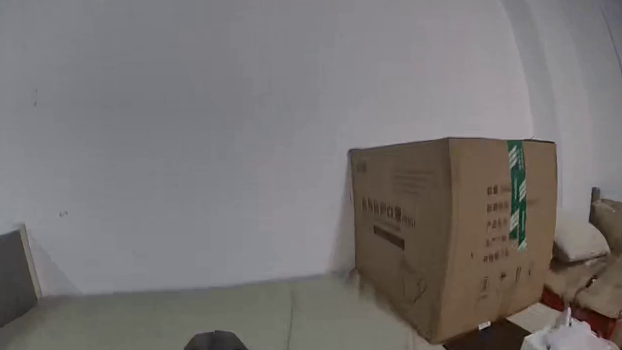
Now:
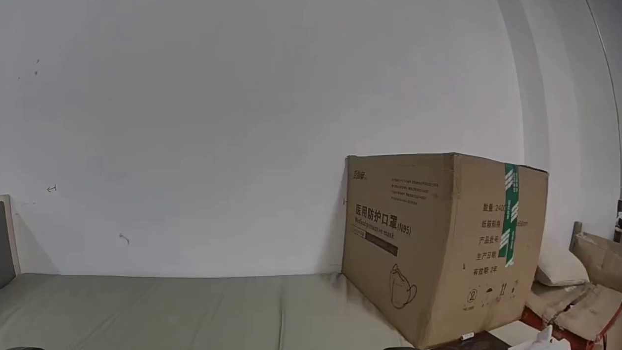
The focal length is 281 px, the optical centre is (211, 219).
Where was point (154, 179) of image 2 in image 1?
[159, 195]
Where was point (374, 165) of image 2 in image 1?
[375, 156]
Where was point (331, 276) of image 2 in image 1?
[344, 273]
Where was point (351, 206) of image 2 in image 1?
[357, 199]
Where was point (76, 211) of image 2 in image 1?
[89, 232]
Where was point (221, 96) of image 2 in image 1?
[215, 106]
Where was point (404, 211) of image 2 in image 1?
[407, 202]
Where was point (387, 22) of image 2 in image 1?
[373, 6]
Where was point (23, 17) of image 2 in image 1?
[16, 51]
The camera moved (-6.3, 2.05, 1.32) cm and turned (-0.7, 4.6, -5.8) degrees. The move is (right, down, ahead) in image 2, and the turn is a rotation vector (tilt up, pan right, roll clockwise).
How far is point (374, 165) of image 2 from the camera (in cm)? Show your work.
Same point in image 1: (375, 156)
Lens distortion: too large to triangulate
Estimated depth ~ 84.5 cm
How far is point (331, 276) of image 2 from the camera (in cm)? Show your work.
Same point in image 1: (344, 273)
Lens distortion: too large to triangulate
Estimated depth ~ 109.7 cm
